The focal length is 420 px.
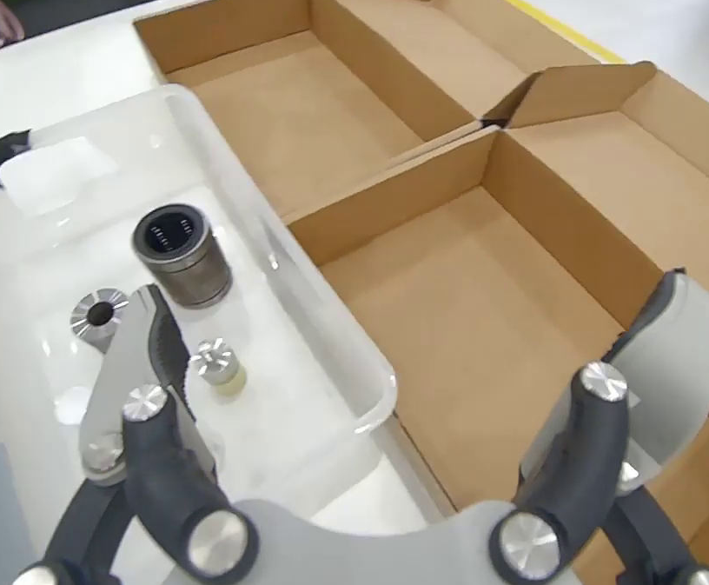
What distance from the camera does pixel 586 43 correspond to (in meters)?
1.552

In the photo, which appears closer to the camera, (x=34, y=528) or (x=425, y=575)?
(x=425, y=575)

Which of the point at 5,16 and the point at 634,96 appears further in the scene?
the point at 5,16

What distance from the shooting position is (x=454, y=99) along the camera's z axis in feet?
1.185

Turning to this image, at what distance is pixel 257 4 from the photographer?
0.468 metres

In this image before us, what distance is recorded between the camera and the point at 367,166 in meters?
0.407

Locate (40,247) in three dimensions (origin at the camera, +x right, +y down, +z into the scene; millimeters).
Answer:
(-265, -38, 363)

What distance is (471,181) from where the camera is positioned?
0.382 m

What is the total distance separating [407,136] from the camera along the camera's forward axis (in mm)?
426

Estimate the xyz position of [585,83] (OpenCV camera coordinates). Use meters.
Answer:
(0.218, -0.200, 0.357)

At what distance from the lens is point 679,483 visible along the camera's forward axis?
26.6cm

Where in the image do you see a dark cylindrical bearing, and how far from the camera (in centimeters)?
(183,255), 28.3 centimeters

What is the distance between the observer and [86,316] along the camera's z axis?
11.23 inches

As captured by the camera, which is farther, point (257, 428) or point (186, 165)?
point (186, 165)

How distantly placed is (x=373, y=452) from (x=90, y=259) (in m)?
0.281

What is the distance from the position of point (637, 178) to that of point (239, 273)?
361 millimetres

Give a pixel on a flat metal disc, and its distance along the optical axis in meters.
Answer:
(96,314), 0.290 meters

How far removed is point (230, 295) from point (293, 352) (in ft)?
0.236

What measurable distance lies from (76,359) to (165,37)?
35.3 centimetres
